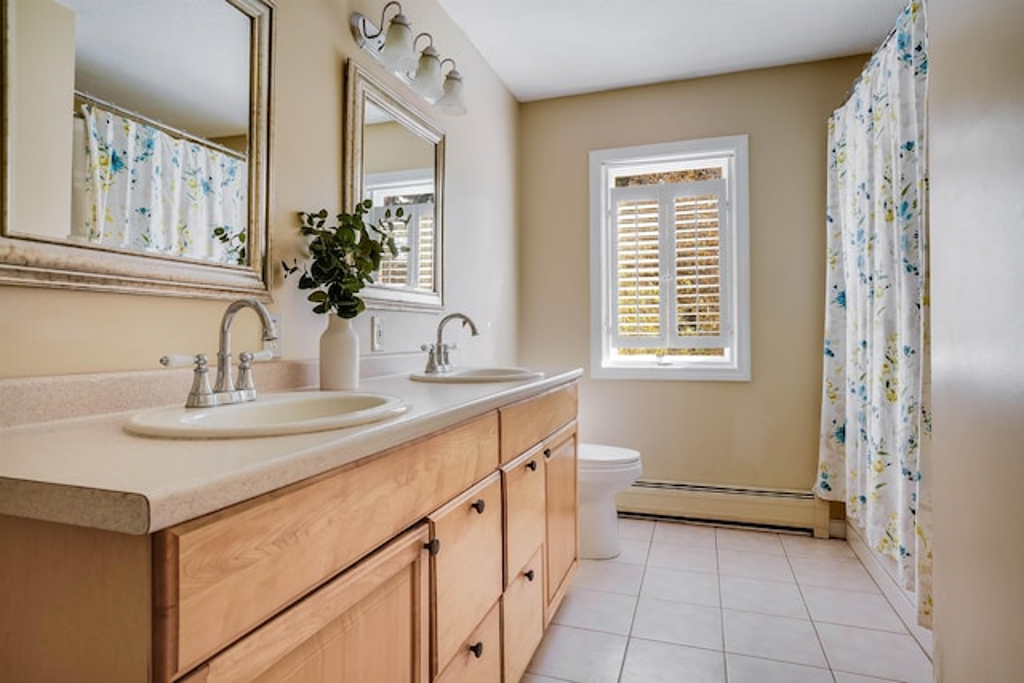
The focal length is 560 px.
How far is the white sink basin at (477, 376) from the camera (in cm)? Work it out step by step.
Opposite edges: (410, 375), (543, 375)
Actual size ≈ 39.1 cm
Apparent size = 543 − 410 = 133 px
Depth = focal length × actual size ÷ apparent size = 560 × 39.1 ÷ 133 = 164.6 cm
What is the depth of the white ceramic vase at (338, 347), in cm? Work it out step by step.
Opposite edges: (335, 313), (334, 390)
Actual size ≈ 19.3 cm
Apparent size = √((335 − 334)² + (390 − 313)²) = 77 px
Depth = focal length × actual size ÷ apparent size = 560 × 19.3 ÷ 77 = 140.4 cm
